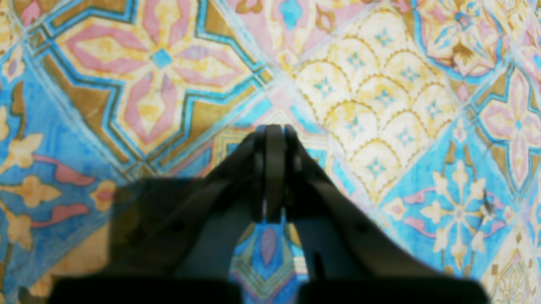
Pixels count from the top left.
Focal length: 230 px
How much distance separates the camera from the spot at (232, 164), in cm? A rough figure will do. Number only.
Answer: 9
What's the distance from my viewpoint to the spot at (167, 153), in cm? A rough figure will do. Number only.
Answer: 11
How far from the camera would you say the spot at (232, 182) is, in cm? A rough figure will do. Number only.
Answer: 8
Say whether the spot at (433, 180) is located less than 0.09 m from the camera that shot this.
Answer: no
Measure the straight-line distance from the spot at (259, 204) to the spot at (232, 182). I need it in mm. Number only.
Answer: 20
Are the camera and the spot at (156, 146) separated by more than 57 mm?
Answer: yes
